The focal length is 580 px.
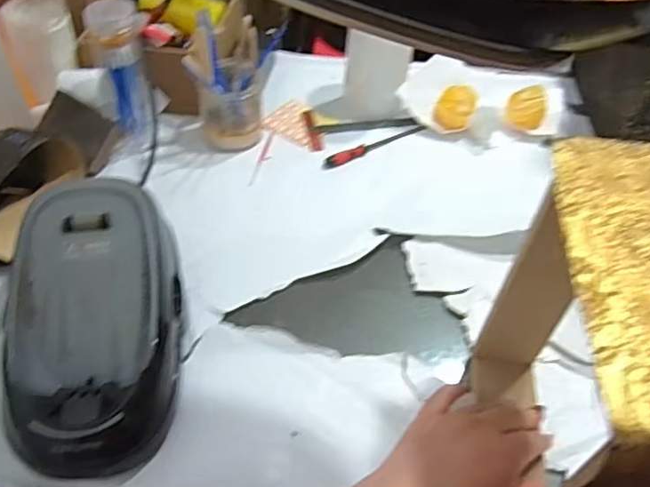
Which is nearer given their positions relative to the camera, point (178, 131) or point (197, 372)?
point (197, 372)

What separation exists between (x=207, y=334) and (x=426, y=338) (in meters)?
0.213

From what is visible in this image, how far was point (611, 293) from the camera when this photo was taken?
0.304 meters

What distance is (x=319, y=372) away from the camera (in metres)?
0.536

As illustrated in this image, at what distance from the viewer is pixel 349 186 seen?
0.715m

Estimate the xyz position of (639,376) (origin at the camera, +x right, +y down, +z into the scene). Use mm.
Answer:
(135, 58, 274)

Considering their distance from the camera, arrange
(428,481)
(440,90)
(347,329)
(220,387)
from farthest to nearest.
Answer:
1. (440,90)
2. (347,329)
3. (220,387)
4. (428,481)

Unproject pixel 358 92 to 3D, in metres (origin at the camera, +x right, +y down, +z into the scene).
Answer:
(0.042, -0.205, 0.805)

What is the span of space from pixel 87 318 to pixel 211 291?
5.07 inches

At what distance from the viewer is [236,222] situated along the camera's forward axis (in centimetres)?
65.8

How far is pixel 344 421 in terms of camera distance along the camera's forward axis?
0.509m

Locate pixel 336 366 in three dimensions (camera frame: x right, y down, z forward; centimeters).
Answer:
(0.9, 11.5, 54.3)

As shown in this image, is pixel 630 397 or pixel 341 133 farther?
pixel 341 133

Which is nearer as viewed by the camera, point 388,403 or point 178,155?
point 388,403

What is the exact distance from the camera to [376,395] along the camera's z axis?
52.9 cm

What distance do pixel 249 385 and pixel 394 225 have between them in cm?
26.2

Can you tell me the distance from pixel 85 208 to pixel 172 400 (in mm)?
203

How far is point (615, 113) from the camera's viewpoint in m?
0.760

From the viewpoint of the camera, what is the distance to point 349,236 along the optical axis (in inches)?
26.01

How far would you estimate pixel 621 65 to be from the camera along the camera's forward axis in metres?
0.738

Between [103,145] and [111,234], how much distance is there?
0.207m

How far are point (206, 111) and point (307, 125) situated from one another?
139mm

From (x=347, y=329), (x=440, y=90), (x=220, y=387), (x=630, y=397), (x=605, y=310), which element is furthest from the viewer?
(x=440, y=90)
